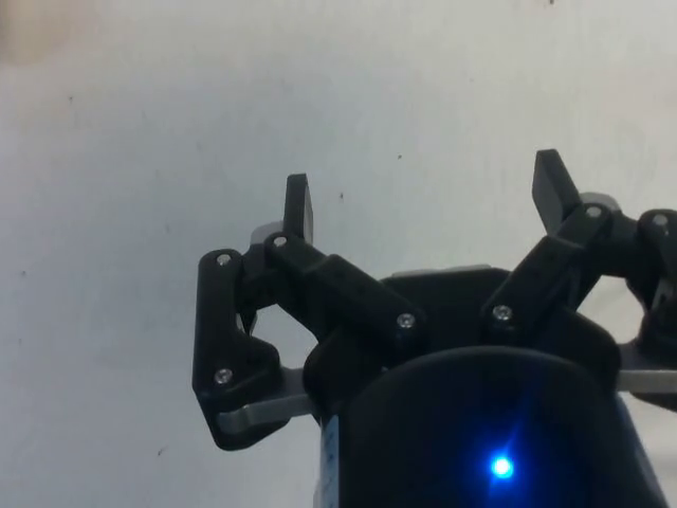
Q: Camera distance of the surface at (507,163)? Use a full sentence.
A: The surface at (507,163) has a depth from the camera of 45.5 cm.
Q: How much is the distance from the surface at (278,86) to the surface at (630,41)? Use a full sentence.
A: As the crow flies, the surface at (278,86) to the surface at (630,41) is 22.4 cm.
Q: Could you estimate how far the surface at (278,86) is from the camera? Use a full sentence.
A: Looking through the camera, the surface at (278,86) is about 41.2 cm away.
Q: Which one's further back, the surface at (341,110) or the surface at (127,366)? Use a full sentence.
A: Depth comparison of the surface at (341,110) and the surface at (127,366): the farther is the surface at (127,366).
